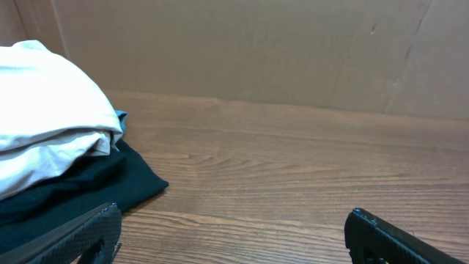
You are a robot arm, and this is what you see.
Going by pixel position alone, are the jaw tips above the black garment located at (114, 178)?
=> No.
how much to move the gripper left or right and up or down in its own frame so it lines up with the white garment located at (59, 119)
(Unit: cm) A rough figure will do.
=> 18 cm left / 2 cm down.
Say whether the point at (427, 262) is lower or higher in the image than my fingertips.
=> Lower.
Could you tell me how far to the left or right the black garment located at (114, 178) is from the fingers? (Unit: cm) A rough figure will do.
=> 15 cm left.
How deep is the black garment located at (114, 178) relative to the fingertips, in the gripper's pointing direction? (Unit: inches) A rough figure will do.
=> 7 in.
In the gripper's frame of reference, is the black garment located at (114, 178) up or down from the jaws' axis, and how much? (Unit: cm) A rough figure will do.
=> 11 cm down.
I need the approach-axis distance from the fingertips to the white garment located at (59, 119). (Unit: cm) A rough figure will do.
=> 15 cm.
